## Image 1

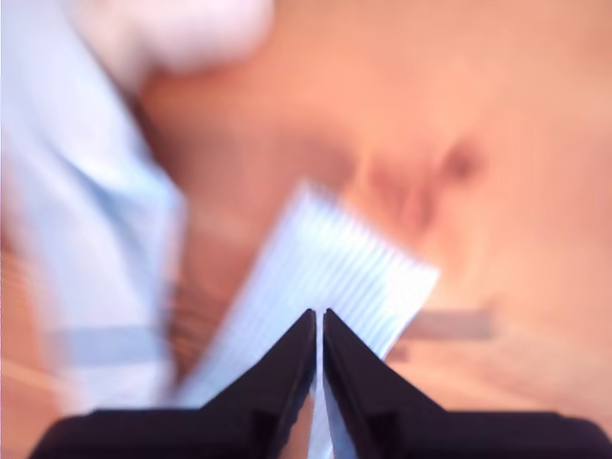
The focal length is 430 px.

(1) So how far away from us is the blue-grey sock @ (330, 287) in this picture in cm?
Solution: 18.9 cm
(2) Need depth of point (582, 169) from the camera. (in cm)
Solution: 18.6 cm
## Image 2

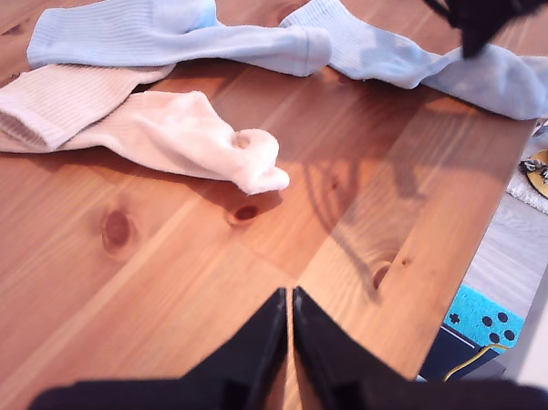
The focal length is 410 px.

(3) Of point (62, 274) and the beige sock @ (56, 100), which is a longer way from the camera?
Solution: the beige sock @ (56, 100)
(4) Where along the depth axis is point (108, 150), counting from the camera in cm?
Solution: 30.0 cm
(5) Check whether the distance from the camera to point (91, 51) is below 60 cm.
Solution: yep
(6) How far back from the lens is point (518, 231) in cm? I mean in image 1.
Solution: 18.8 cm
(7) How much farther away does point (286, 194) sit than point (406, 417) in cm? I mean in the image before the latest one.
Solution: 13.4 cm
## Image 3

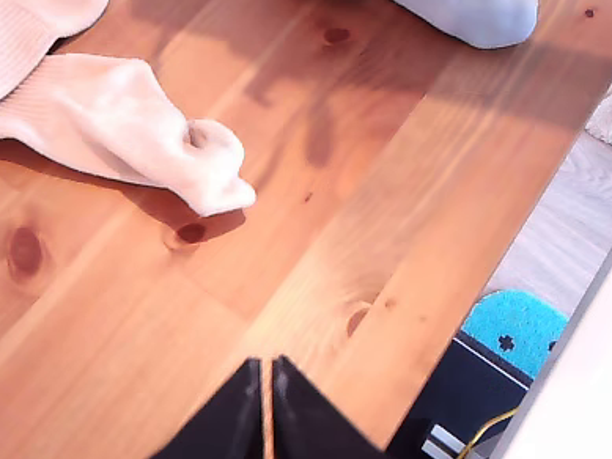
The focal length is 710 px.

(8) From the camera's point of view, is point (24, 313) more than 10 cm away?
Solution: yep
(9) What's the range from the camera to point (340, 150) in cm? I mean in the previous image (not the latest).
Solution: 31.3 cm
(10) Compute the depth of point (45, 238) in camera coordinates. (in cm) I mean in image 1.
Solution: 19.4 cm
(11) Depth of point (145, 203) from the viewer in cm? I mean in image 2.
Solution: 27.9 cm
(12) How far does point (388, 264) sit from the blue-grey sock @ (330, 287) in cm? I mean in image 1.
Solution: 2.7 cm
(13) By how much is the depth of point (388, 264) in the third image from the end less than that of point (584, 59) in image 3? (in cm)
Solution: 26.7 cm
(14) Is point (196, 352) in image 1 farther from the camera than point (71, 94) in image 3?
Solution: nope
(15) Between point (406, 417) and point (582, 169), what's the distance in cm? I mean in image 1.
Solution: 17.3 cm
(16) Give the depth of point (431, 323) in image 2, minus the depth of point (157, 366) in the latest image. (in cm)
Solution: -9.3 cm
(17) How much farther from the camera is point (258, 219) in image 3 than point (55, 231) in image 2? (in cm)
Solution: 11.5 cm
